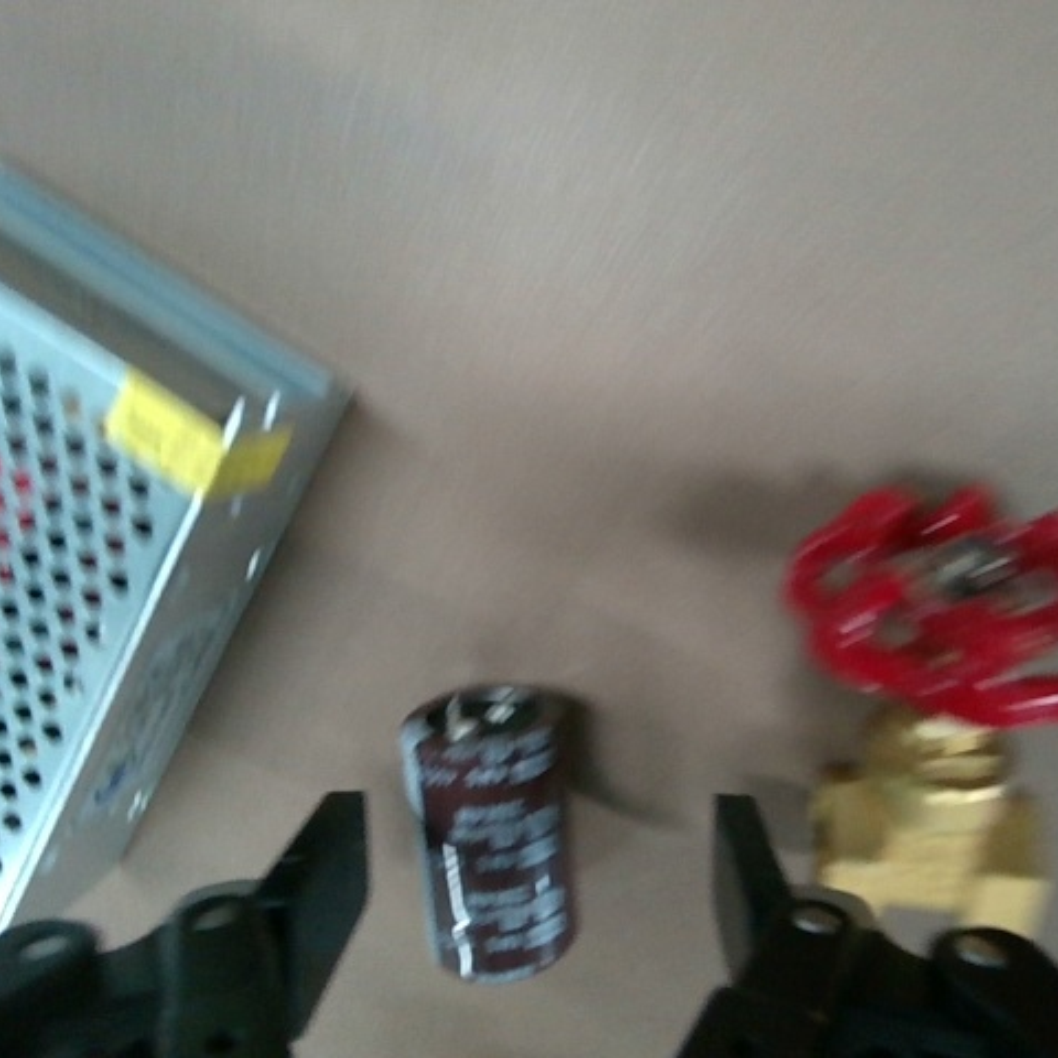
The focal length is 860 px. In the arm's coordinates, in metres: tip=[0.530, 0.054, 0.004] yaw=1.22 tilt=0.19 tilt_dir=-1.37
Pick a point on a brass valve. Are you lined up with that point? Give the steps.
Brass valve: at (937, 827)
Spot straight below the gripper: (537, 861)
Gap right in the image: about 0.069 m
Gap up in the image: about 0.020 m
Image right, in the arm's axes = (cos(yaw), sin(yaw)) = (cos(1.22), sin(1.22)) = (0.344, 0.939)
Image up, in the arm's axes = (-sin(yaw), cos(yaw)) = (-0.939, 0.344)
Move = gap right * image right + gap up * image up = 0.069 * (0.344, 0.939) + 0.020 * (-0.939, 0.344) = (0.005, 0.072) m
Goal = tip + move = (0.530, 0.054) + (0.005, 0.072) = (0.535, 0.126) m
Distance to move = sqrt(0.005^2 + 0.072^2) = 0.072 m
Lined up (within 0.02 m)? 0.072 >= 0.02, so no
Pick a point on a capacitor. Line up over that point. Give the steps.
Capacitor: at (490, 862)
Spot straight below the gripper: (537, 861)
Gap right in the image: about -0.005 m
Gap up in the image: about 0.008 m
Image right, in the arm's axes = (cos(yaw), sin(yaw)) = (cos(1.22), sin(1.22)) = (0.344, 0.939)
Image up, in the arm's axes = (-sin(yaw), cos(yaw)) = (-0.939, 0.344)
Move = gap right * image right + gap up * image up = -0.005 * (0.344, 0.939) + 0.008 * (-0.939, 0.344) = (-0.009, -0.002) m
Goal = tip + move = (0.530, 0.054) + (-0.009, -0.002) = (0.521, 0.052) m
Distance to move = sqrt((-0.009)^2 + (-0.002)^2) = 0.009 m
Already lined up (within 0.02 m)? 0.009 < 0.02, so yes
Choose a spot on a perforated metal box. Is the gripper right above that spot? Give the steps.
Perforated metal box: at (34, 620)
Spot straight below the gripper: (537, 861)
Gap right in the image: about -0.078 m
Gap up in the image: about 0.053 m
Image right, in the arm's axes = (cos(yaw), sin(yaw)) = (cos(1.22), sin(1.22)) = (0.344, 0.939)
Image up, in the arm's axes = (-sin(yaw), cos(yaw)) = (-0.939, 0.344)
Move = gap right * image right + gap up * image up = -0.078 * (0.344, 0.939) + 0.053 * (-0.939, 0.344) = (-0.077, -0.055) m
Goal = tip + move = (0.530, 0.054) + (-0.077, -0.055) = (0.453, -0.001) m
Distance to move = sqrt((-0.077)^2 + (-0.055)^2) = 0.095 m
Lined up (within 0.02 m)? 0.095 >= 0.02, so no
